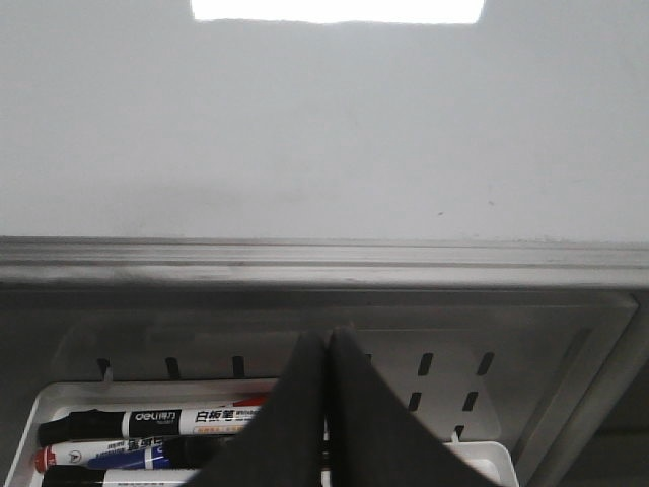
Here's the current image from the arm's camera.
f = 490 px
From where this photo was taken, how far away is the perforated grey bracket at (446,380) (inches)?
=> 13.0in.
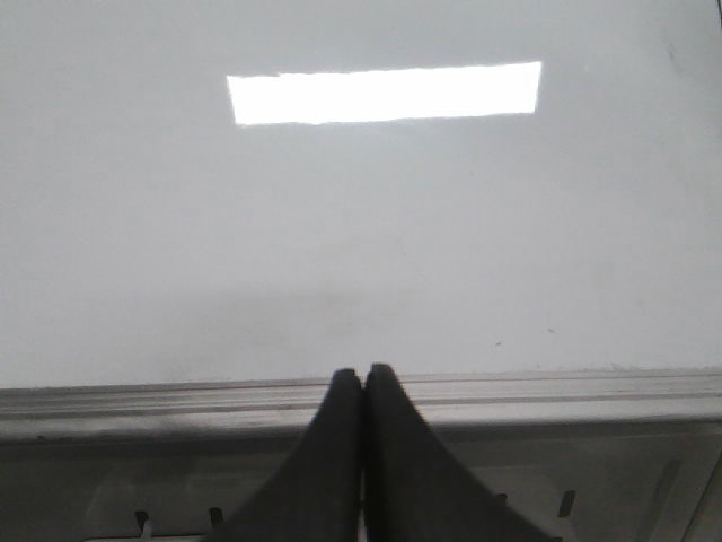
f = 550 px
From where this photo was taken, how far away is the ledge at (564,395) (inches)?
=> 8.4in.
